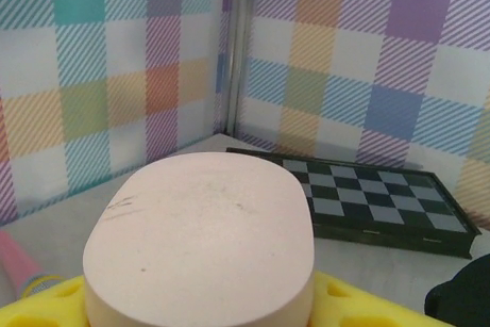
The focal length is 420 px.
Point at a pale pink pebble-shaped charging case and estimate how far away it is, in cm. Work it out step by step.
Location: (198, 254)
Edge pixels: (84, 274), (310, 274)
Apparent size = 310 - 84 = 226 px
Real size ≈ 3.4 cm
Distance = focal length · real size / apparent size = 420 · 3.4 / 226 = 6.3 cm
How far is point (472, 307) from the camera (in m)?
0.142
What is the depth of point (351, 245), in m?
0.577
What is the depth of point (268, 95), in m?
0.911
